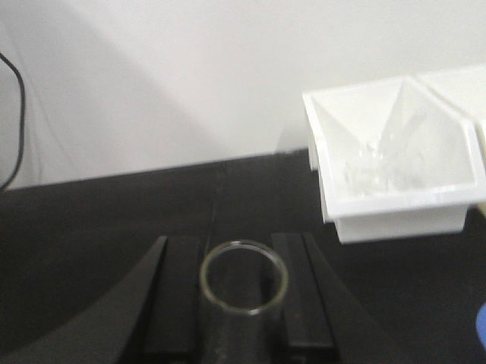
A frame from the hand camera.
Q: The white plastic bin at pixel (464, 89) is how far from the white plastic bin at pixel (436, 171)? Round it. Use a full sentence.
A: The segment joining the white plastic bin at pixel (436, 171) and the white plastic bin at pixel (464, 89) has a length of 19 cm.
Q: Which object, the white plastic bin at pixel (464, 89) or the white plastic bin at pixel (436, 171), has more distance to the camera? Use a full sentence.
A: Between the white plastic bin at pixel (436, 171) and the white plastic bin at pixel (464, 89), the one that lies farther from the camera is the white plastic bin at pixel (464, 89).
